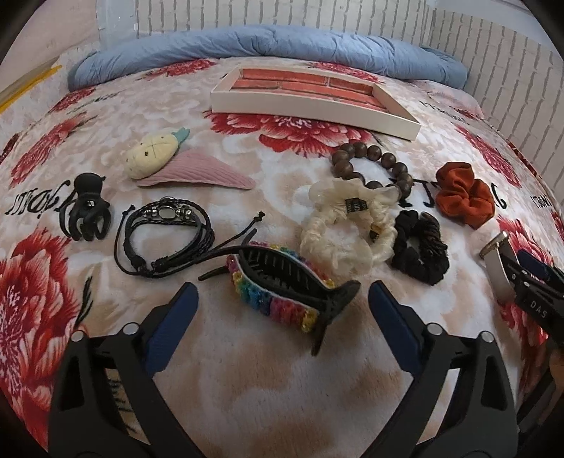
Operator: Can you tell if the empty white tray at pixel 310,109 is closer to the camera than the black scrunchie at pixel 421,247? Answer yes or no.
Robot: no
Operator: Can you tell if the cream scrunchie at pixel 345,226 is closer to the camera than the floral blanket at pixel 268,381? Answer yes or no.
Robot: no
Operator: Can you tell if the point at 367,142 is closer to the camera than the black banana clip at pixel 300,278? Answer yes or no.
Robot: no
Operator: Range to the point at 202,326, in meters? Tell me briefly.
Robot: The point at 202,326 is at a depth of 0.107 meters.
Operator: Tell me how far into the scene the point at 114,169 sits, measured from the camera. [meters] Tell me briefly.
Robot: The point at 114,169 lies at roughly 0.188 meters from the camera.
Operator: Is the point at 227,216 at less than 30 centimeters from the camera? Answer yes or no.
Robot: yes
